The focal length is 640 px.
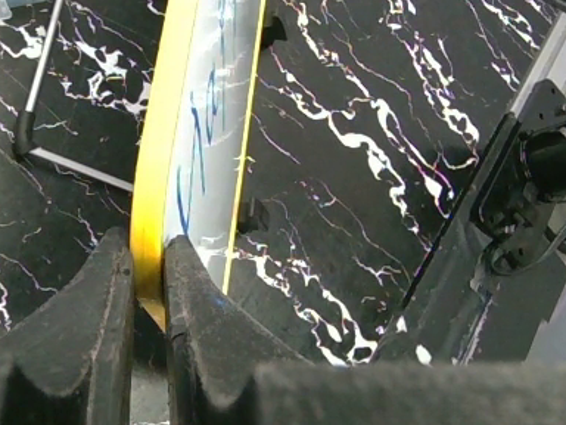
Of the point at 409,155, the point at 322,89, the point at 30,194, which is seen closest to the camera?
the point at 30,194

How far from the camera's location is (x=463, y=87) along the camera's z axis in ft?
1.99

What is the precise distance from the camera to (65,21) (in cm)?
38.6

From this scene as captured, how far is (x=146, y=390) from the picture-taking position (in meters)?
0.37

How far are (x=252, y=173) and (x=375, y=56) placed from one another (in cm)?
17.3

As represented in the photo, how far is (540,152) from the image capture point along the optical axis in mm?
580

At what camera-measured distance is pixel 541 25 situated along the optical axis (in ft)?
2.31

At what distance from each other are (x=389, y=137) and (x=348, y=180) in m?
0.06

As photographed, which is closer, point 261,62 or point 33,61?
point 33,61

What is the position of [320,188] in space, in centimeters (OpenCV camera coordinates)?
(2.5, -1.8, 48.3)

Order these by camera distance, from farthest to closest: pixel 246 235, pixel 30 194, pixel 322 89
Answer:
1. pixel 322 89
2. pixel 246 235
3. pixel 30 194

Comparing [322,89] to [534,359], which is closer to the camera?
[322,89]

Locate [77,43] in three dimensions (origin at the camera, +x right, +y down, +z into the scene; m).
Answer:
(-0.131, -0.108, 0.388)

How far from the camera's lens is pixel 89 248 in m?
0.37

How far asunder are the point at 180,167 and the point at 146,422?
0.27 metres

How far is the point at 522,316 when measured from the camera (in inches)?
22.89

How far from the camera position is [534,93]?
0.65 meters

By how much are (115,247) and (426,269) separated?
1.418 feet

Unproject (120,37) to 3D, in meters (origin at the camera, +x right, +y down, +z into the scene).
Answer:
(-0.108, -0.117, 0.408)

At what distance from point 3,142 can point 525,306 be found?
0.45m

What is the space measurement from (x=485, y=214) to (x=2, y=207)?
39.4 centimetres

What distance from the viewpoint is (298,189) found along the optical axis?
47.0cm

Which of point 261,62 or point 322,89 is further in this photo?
point 322,89
